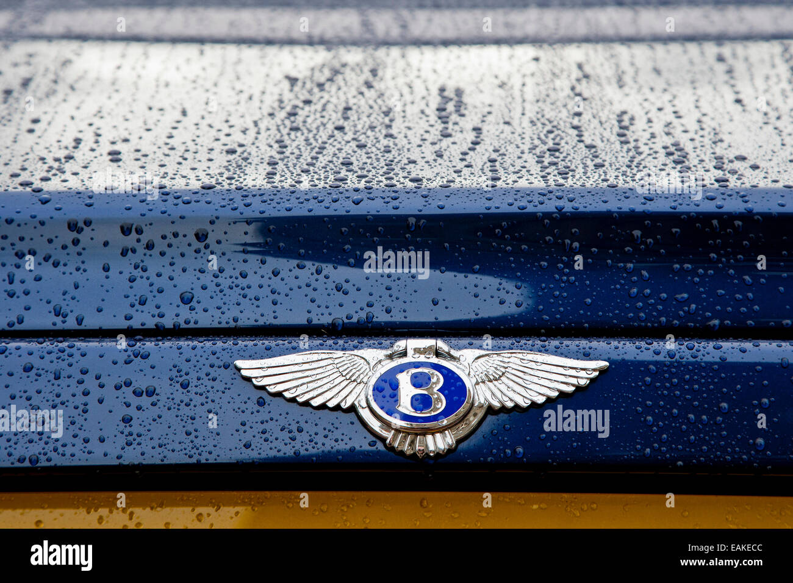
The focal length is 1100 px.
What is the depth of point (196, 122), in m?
0.777
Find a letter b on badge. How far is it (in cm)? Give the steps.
Location: (420, 392)
Edge pixels: (412, 369), (429, 414)
Size in pixels = √((429 − 412)² + (414 − 369)²) = 48 px
Real size ≈ 2.8 cm
Distance = focal length × real size ÷ size in pixels = 1100 × 2.8 ÷ 48 = 64.2 cm
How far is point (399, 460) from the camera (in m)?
0.618
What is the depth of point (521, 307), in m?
0.664
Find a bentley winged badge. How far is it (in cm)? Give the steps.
Location: (421, 387)
Edge pixels: (237, 368), (605, 368)
Size in pixels = 605 − 237 = 368 px
Real size ≈ 21.1 cm
Distance = focal length × real size ÷ size in pixels = 1100 × 21.1 ÷ 368 = 63.1 cm
